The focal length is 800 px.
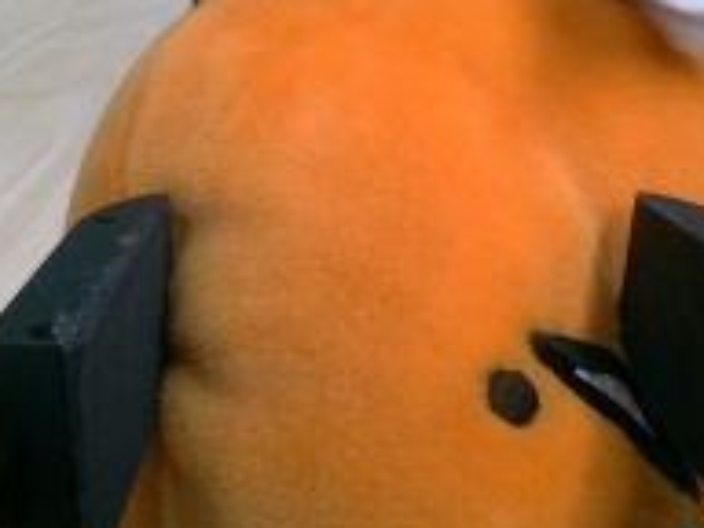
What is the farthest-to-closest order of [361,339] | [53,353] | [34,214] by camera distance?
[34,214] → [361,339] → [53,353]

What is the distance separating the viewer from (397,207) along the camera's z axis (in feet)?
0.29

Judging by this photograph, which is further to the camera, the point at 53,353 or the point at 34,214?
the point at 34,214

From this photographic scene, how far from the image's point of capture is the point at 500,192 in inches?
3.56

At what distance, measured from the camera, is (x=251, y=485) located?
0.08m

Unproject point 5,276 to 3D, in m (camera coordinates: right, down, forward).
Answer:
(-0.080, 0.003, 0.181)

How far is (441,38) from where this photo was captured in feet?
0.32

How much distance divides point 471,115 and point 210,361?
0.04 m

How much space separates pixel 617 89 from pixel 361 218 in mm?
38

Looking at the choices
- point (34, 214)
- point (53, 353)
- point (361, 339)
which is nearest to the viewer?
point (53, 353)

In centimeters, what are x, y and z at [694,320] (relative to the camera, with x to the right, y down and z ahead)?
(3.5, 0.6, 8.2)

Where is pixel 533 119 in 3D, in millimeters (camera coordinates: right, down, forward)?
(22, -17, 95)

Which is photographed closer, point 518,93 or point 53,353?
point 53,353

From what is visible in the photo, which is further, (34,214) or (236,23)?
(34,214)

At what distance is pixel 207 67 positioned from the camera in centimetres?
9.7

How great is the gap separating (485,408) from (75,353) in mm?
42

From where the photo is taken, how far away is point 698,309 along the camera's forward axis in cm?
8.2

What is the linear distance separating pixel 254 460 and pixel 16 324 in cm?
2.8

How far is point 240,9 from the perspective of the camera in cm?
10.2

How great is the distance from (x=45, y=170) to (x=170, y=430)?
13.8cm

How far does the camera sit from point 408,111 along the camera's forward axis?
0.09 metres

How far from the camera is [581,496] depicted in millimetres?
84
